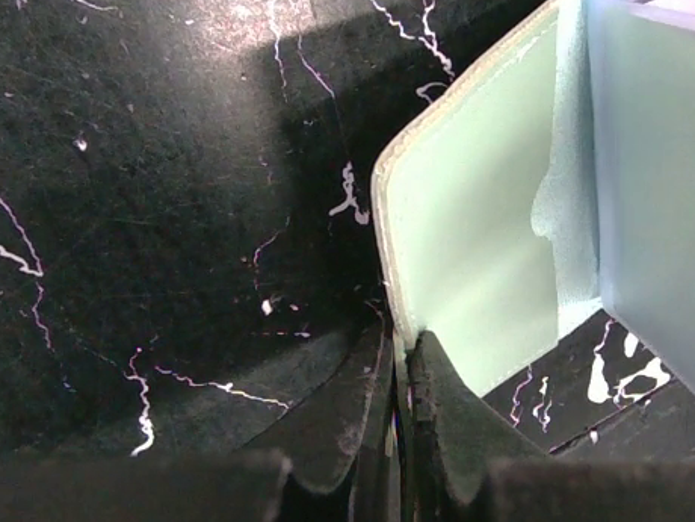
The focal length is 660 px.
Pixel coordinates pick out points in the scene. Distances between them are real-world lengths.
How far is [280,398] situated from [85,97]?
0.085 m

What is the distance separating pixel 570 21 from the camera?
0.454ft

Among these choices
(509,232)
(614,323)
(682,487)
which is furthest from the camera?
(614,323)

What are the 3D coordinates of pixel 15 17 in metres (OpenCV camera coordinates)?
(-0.051, -0.038, 0.105)

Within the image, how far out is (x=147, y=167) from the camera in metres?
0.125

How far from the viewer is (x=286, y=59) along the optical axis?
12.4cm

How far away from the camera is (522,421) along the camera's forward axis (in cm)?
21.4

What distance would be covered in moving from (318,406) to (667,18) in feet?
0.322

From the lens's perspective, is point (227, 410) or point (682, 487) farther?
point (227, 410)

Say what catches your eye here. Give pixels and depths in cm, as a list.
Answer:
- holder (469, 254): 15.3 cm

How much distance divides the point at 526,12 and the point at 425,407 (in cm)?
9.1

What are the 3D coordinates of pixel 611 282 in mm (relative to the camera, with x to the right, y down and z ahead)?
(75, 6, 178)

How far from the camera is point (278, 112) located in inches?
5.08

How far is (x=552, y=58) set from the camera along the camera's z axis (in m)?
0.140

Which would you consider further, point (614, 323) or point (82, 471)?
point (614, 323)

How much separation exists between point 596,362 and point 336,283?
0.357ft

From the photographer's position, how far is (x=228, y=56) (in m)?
0.120

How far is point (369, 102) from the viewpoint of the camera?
0.135m
